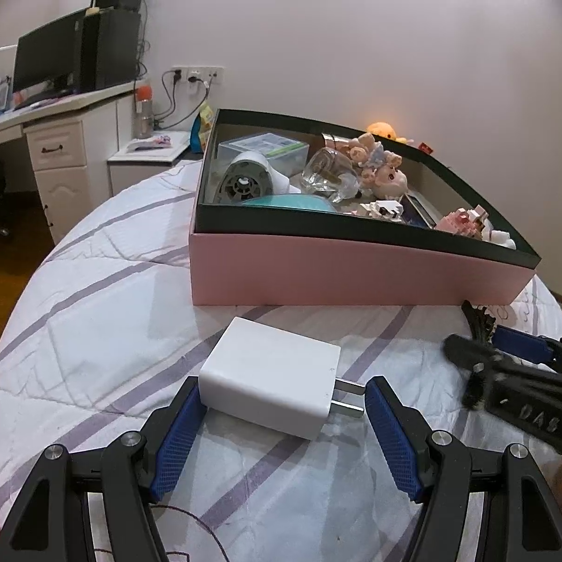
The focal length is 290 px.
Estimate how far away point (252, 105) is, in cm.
107.6
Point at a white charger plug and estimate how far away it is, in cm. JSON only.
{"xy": [262, 375], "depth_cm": 10.3}
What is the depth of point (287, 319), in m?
0.15
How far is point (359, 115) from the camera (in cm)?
109.3
